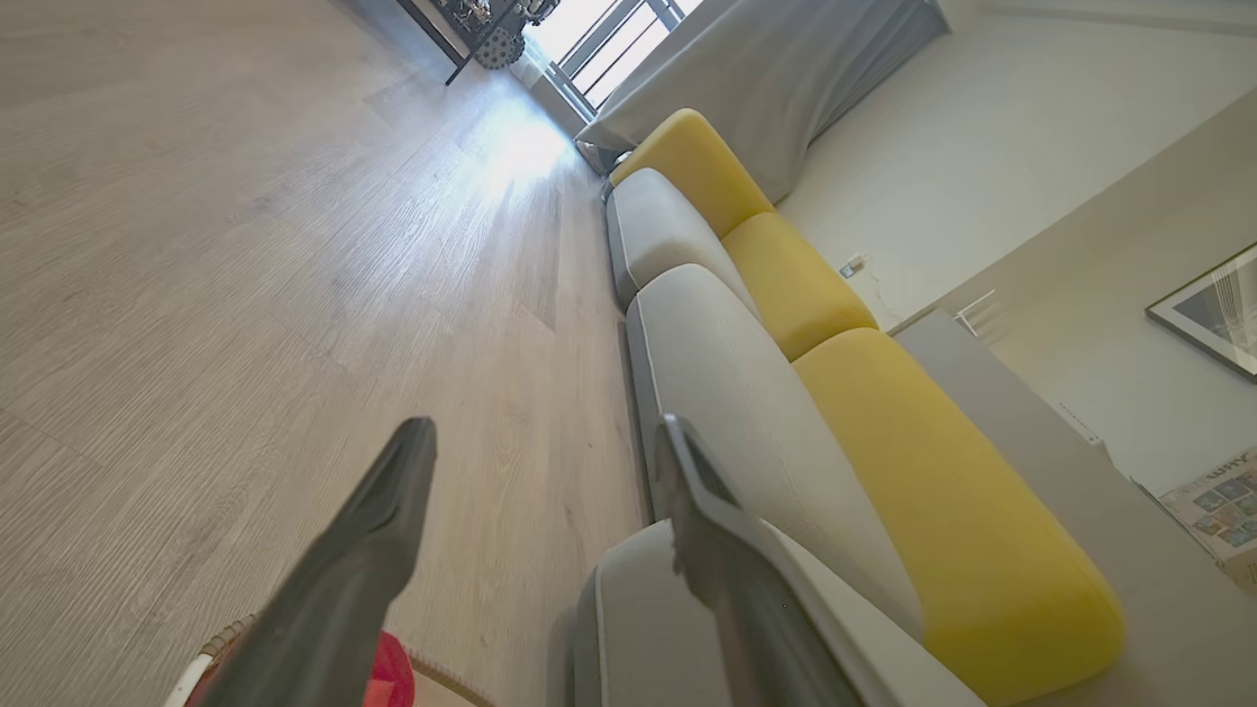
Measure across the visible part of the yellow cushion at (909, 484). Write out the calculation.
Actual span ≈ 107.0 cm
Endpoints: (803, 356), (1073, 683)
Apparent span = √((1073 - 803)² + (683 - 356)²) = 424 px
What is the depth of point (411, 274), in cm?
106.9
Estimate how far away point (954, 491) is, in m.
1.261
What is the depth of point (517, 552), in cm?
82.1
